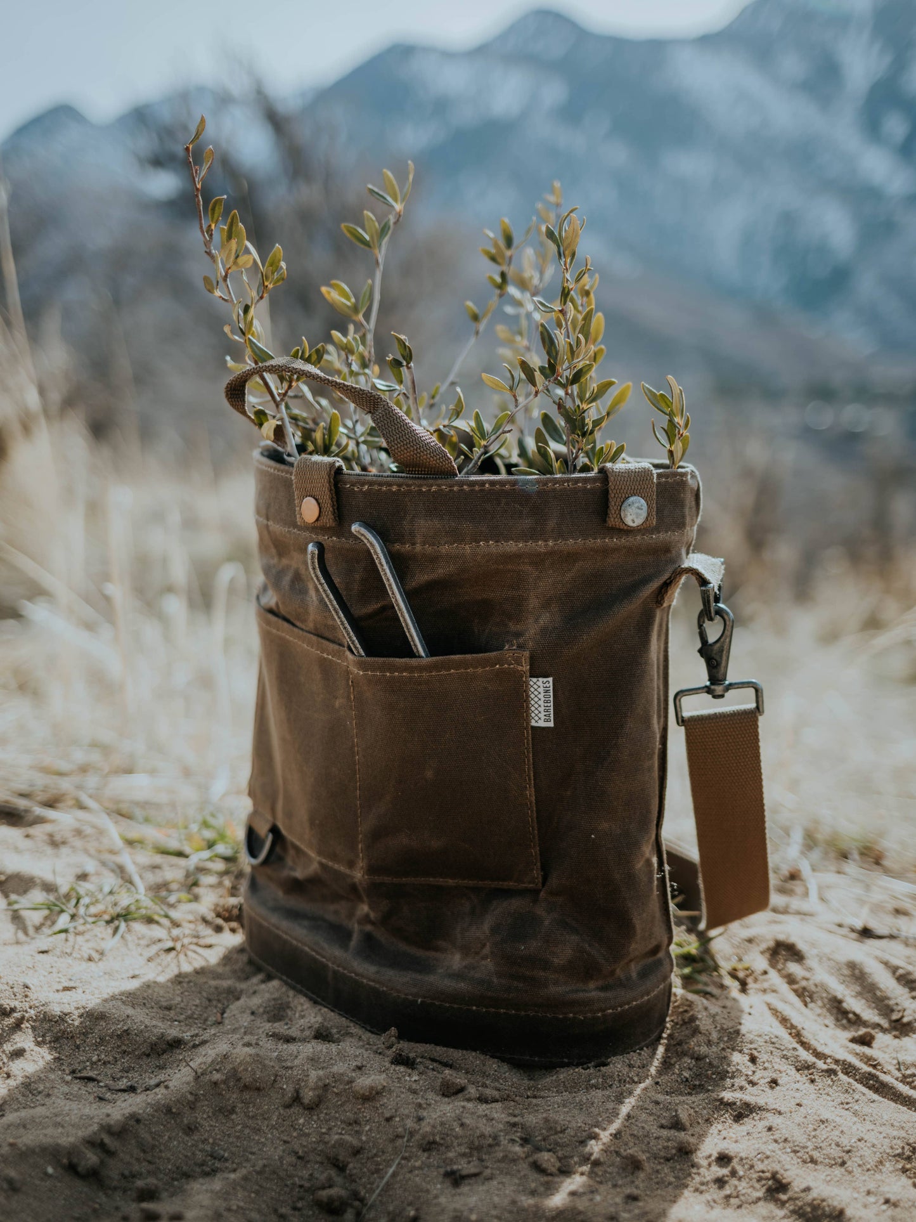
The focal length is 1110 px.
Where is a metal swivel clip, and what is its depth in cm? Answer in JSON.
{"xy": [716, 655], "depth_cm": 61.1}
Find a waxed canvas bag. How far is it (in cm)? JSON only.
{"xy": [482, 753], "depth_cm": 57.6}
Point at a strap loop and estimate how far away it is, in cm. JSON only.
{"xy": [723, 785], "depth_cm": 64.8}
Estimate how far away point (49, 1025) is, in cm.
59.5
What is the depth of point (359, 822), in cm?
60.0
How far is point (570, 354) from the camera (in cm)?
60.9
